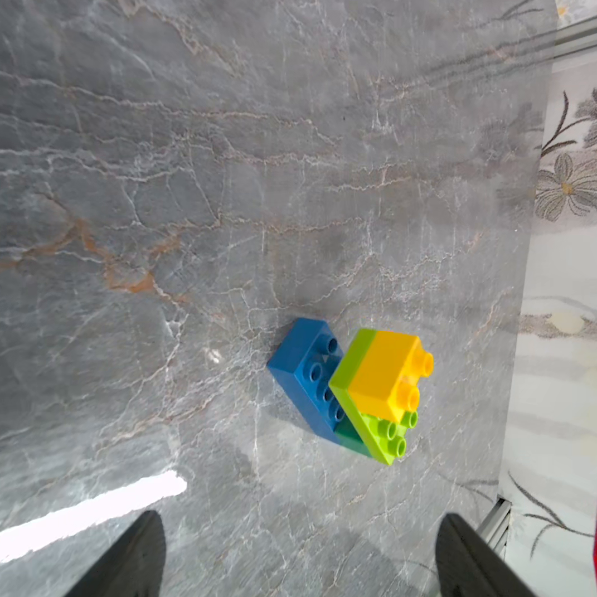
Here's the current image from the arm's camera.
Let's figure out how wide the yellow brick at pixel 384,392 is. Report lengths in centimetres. About 2.3 cm.
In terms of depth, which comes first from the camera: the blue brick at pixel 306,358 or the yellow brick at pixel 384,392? The yellow brick is closer.
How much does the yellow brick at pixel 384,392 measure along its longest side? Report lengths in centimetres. 3.5 cm.
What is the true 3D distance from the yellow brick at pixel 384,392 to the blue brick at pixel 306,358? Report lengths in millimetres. Approximately 46 mm.
